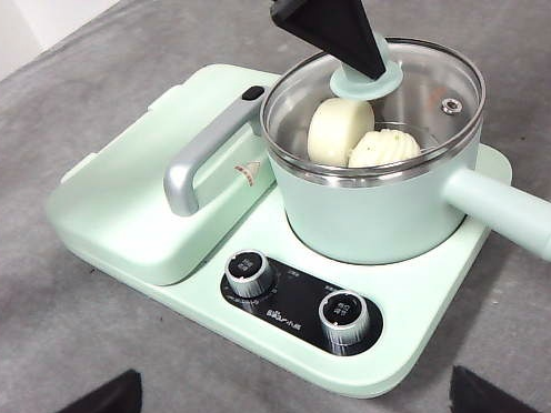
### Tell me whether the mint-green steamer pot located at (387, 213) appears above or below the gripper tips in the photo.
above

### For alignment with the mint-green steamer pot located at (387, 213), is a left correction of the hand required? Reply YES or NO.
NO

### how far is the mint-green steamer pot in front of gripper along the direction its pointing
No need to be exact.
221 mm

